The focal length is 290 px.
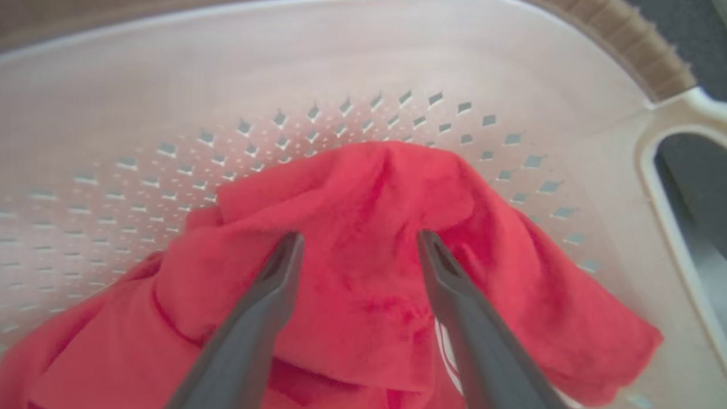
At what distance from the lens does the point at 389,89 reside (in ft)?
0.385

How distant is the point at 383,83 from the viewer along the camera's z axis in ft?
0.377

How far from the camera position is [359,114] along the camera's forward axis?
12.6 cm

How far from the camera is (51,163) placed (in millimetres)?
92
